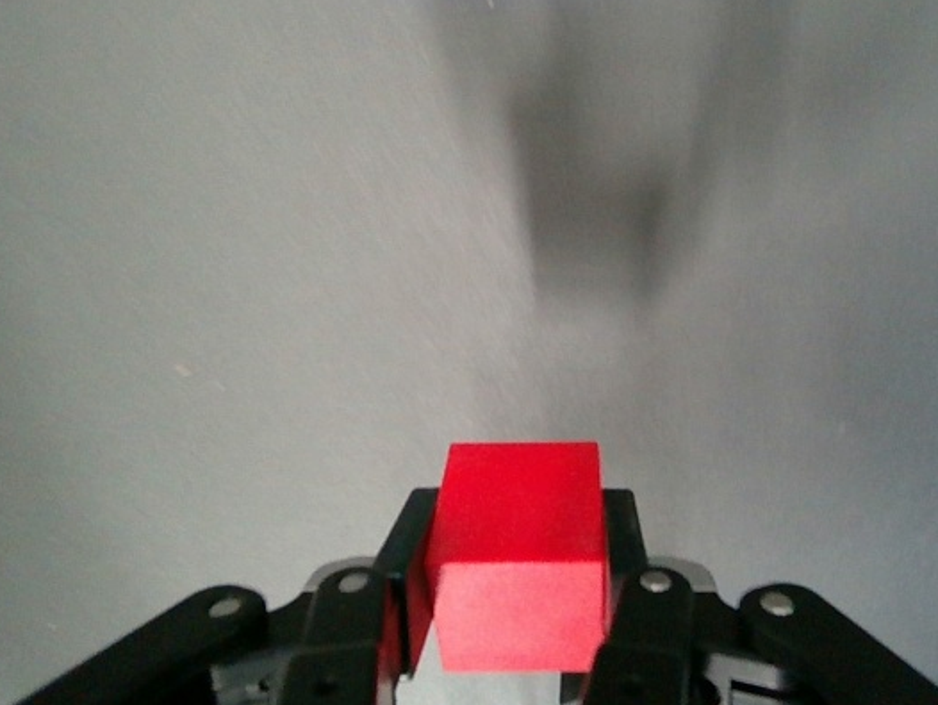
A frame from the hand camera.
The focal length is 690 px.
Check whether the red cube at (x=518, y=543) measures more than 8.4 cm from side to side. (Y/N) N.
Estimate how far from the lens the red cube at (x=518, y=543) is. In centimeters, please. 13.3 cm.
